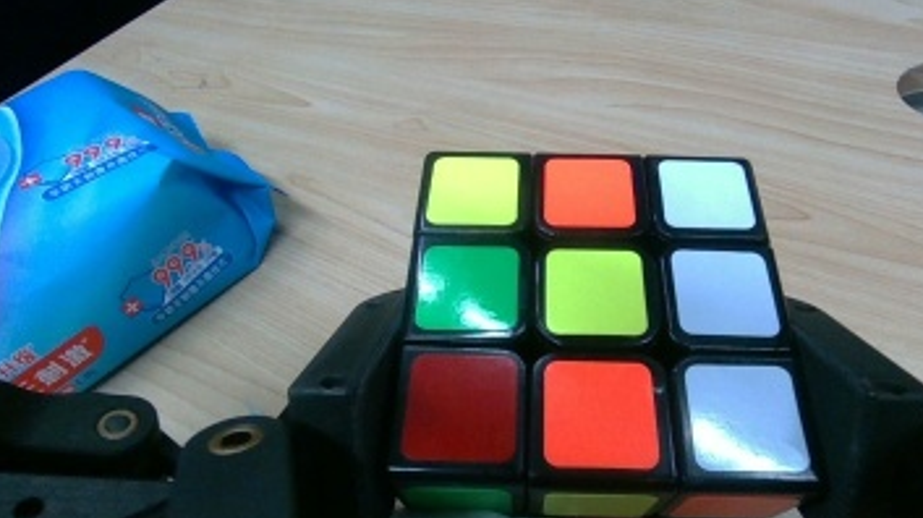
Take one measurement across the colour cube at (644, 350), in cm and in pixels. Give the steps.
Actual size: about 4.9 cm
Edges: (402, 347), (792, 353)
Size in the image = sqrt((792 - 402)^2 + (353 - 347)^2) = 390 px
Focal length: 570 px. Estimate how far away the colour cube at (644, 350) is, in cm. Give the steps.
Depth = focal length * actual size / size in the image = 570 * 4.9 / 390 = 7.2 cm
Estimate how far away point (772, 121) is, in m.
0.265
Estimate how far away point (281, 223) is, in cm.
27.2
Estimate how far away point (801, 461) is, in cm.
6.5
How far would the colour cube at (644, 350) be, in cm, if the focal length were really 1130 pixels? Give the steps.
Depth = focal length * actual size / size in the image = 1130 * 4.9 / 390 = 14.2 cm
